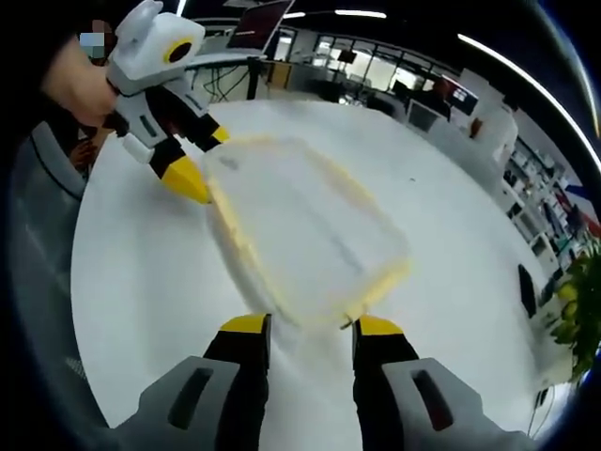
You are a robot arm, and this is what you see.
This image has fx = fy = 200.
Prompt: Can you estimate how far the spot at (311,348) is from the spot at (425,170), in cm?
Response: 51.4 centimetres

Prompt: Quick one: depth of the spot at (179,100), in cm?
Response: 13.2 centimetres

Prompt: So how far away from us is the spot at (356,61) in this picture, in cm?
Response: 367.2 centimetres

Prompt: Is distance camera to the spot at (346,167) smaller than 50 centimetres? Answer yes or no.
Response: yes

Prompt: How far would I have to move to get from the spot at (203,349) to the spot at (371,98) in a straight line, in cm?
Response: 500.1 centimetres

Prompt: Tell me the distance from the camera to the spot at (203,349). (in cm)
Response: 11.2 centimetres

Prompt: Give me the direct distance from the spot at (346,167) to the spot at (179,100). (in cm)
Response: 27.4 centimetres

Prompt: Is the distance from the camera to the spot at (311,348) smaller than the distance from the camera to the spot at (371,98)? Answer yes or no.
Response: yes

